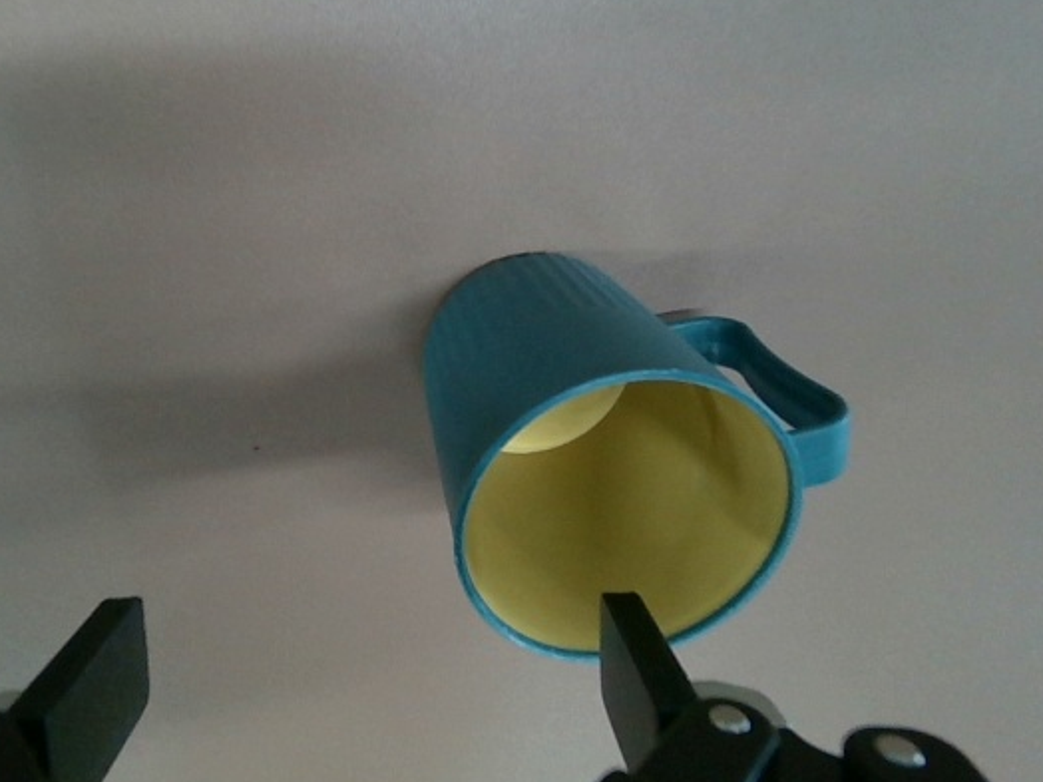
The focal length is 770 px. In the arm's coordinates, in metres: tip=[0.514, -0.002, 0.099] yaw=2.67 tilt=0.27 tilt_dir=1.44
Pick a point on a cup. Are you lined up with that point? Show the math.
Cup: pixel (620, 472)
Spot straight below the gripper: (360, 394)
Offset right in the image ≈ 0.079 m
Offset up in the image ≈ -0.017 m
Image right, in the arm's axes = (cos(yaw), sin(yaw)) = (cos(2.67), sin(2.67)) = (-0.891, 0.454)
Image up, in the arm's axes = (-sin(yaw), cos(yaw)) = (-0.454, -0.891)
Move = offset right × image right + offset up × image up = 0.079 × (-0.891, 0.454) + (-0.017) × (-0.454, -0.891) = (-0.063, 0.051) m
New position = tip + move = (0.514, -0.002) + (-0.063, 0.051) = (0.451, 0.049) m
Distance to move = √((-0.063)² + 0.051²) = 0.081 m
Lined up (within 0.02 m)? 0.081 ≥ 0.02, so no
